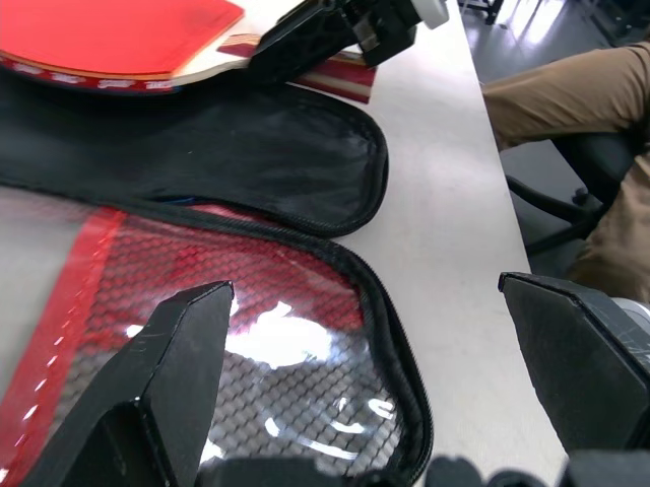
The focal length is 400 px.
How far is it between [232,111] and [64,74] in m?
0.085

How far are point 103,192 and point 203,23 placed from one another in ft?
0.457

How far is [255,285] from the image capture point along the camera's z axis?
16.6 centimetres

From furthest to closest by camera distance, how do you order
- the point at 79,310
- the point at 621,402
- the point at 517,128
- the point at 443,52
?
the point at 517,128, the point at 443,52, the point at 79,310, the point at 621,402

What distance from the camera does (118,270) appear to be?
0.156 meters

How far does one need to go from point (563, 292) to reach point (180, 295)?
0.080 metres

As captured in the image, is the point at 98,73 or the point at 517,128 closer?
the point at 98,73

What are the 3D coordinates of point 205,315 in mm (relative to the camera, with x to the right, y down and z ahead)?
(-26, 14, 84)

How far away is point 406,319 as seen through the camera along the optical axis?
0.574 feet

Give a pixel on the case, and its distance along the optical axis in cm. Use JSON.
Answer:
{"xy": [305, 174], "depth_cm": 20.9}

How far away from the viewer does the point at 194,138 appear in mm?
209

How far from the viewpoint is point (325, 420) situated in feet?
0.463

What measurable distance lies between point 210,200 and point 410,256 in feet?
0.328

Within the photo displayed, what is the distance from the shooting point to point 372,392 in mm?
151

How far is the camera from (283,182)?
7.97 inches

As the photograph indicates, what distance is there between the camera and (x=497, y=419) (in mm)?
155

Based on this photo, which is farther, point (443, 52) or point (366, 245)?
point (443, 52)

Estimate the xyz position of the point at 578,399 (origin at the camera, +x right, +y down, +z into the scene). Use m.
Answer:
(0.047, 0.028, 0.072)
